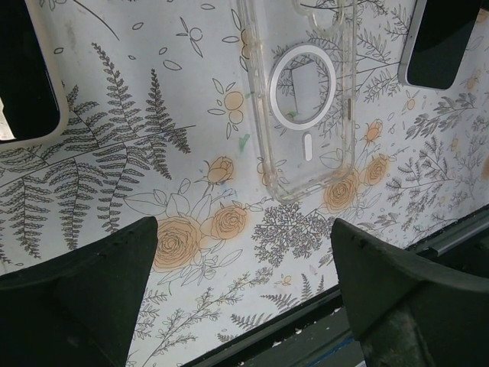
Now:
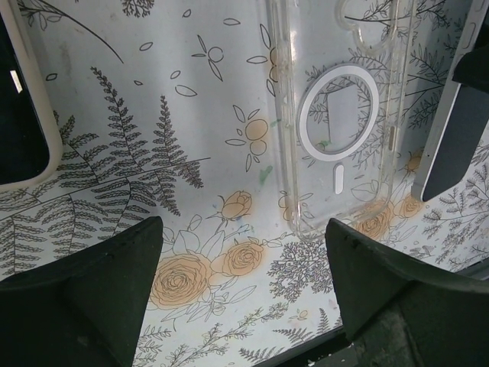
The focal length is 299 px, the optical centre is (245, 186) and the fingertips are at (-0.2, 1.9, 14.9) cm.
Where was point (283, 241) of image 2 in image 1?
[264, 205]
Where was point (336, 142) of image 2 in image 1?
[303, 113]
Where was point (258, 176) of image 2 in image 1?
[238, 143]
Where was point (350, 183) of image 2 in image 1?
[318, 151]
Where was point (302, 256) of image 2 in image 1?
[282, 221]
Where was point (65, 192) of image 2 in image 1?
[70, 155]
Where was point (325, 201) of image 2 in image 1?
[297, 167]
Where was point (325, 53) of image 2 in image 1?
[287, 35]
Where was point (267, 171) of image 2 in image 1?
[245, 139]
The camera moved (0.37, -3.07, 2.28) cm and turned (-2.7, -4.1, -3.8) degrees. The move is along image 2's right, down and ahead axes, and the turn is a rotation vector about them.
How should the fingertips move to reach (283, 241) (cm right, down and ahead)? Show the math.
Match in image 1: (264, 205)
Lens distortion: small
Without the rotation = (264, 205) rotated by (2.7, 4.1, 3.8) degrees = (285, 193)
Parallax in y = 193 - 241 = -48 px
Pixels from centre = 193 - 186 = 7 px
Depth = (focal length * move down - pixels from centre * move ahead) / parallax = (299 * (-3.07) - 7 * 2.28) / (-48) = (-917.93 - 15.96) / (-48) = -933.89 / (-48) = 19.5 cm
Right of the camera = (x - centre x) * depth / focal length = (283 - 245) * 19.5 / 299 = 2.5 cm
Down from the camera = (y - centre y) * depth / focal length = (241 - 186) * 19.5 / 299 = 3.6 cm
From the fingertips = (right, down, depth) - fingertips = (2.5, 3.6, 19.5) - (-0.2, 1.9, 14.9) = (2.7, 1.7, 4.6) cm
Would closing now pinch that exact spot? no
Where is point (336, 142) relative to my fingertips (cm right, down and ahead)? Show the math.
Match in image 1: (303, 113)
Lens distortion: small
Without the rotation = (303, 113) rotated by (2.7, 4.1, 3.8) degrees = (332, 101)
Parallax in y = 101 - 142 = -41 px
Pixels from centre = 101 - 186 = -85 px
Depth = (focal length * move down - pixels from centre * move ahead) / parallax = (299 * (-3.07) - (-85) * 2.28) / (-41) = (-917.93 - (-193.8)) / (-41) = -724.13 / (-41) = 17.7 cm
Right of the camera = (x - centre x) * depth / focal length = (336 - 245) * 17.7 / 299 = 5.4 cm
Down from the camera = (y - centre y) * depth / focal length = (142 - 186) * 17.7 / 299 = -2.6 cm
From the fingertips = (right, down, depth) - fingertips = (5.4, -2.6, 17.7) - (-0.2, 1.9, 14.9) = (5.6, -4.5, 2.8) cm
Would closing now pinch that exact spot? no
